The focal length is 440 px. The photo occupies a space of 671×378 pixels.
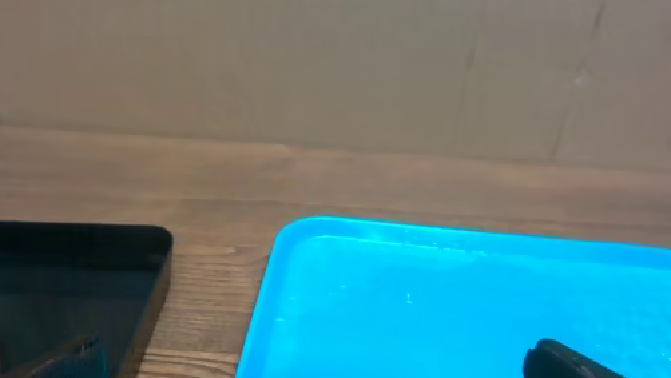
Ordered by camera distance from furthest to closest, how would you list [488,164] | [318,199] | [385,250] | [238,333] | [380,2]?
[488,164]
[380,2]
[318,199]
[385,250]
[238,333]

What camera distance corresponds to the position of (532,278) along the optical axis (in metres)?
0.39

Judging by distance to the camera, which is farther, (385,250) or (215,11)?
(215,11)

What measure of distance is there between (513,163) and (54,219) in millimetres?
575

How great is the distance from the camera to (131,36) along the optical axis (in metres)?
0.57

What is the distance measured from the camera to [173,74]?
59.4 centimetres

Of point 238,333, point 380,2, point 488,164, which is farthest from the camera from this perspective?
point 488,164

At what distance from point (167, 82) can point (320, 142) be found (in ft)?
0.75

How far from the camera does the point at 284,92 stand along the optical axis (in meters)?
0.60

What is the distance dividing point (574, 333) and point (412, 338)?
0.422 feet

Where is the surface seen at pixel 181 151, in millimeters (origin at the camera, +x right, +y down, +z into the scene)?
(-209, -50, 581)

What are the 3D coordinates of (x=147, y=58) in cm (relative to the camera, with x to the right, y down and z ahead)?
(-25.6, -17.8, 58.5)

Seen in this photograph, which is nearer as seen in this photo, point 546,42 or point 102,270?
point 102,270

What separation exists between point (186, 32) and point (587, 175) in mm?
573

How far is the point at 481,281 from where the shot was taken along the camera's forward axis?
38.2cm

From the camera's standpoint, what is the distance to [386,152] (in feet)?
2.06

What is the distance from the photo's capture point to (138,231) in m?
0.34

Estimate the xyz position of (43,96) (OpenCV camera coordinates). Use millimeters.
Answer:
(-423, -133, 612)

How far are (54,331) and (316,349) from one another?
0.18m

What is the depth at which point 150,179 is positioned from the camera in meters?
0.51

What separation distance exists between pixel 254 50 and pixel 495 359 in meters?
0.46

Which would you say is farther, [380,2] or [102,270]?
[380,2]

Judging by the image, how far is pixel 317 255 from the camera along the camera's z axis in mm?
394
